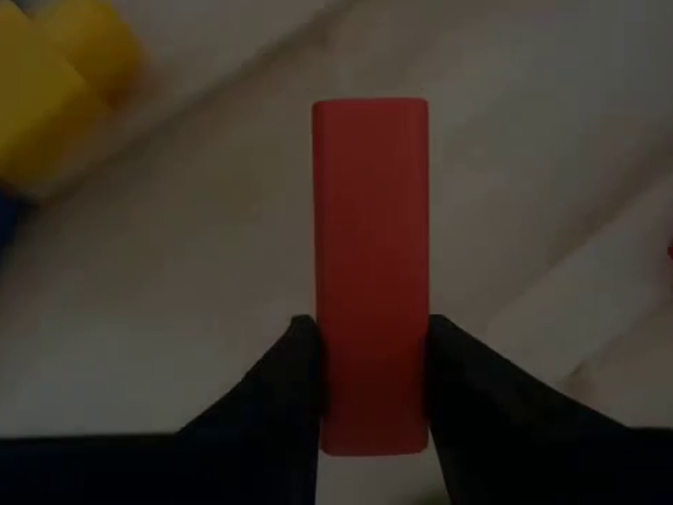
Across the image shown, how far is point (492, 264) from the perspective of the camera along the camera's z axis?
0.199 meters

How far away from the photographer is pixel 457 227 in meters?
0.194

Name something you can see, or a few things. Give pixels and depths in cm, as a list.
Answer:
- long red bar [370, 267]: 9.0 cm
- wooden desk [205, 267]: 17.2 cm

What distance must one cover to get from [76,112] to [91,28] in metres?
0.025

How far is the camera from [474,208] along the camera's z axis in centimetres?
19.5

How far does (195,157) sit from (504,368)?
13.3 cm

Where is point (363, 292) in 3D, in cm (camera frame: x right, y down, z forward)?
(0.5, 0.8, 9.0)

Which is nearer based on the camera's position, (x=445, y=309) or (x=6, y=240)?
(x=6, y=240)

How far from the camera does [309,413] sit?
74 millimetres

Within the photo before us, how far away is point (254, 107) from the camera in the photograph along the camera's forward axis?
0.558 feet

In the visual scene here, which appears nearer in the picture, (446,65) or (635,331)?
(446,65)

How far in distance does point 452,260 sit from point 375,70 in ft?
0.275

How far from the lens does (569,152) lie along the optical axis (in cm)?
20.2

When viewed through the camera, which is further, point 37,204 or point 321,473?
point 321,473

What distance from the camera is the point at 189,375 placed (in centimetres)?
17.5

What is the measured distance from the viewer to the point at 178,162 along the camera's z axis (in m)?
0.166

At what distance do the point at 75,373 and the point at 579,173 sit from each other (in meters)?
0.225

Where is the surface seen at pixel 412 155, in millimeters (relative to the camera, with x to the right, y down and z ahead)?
(15, -19, 90)
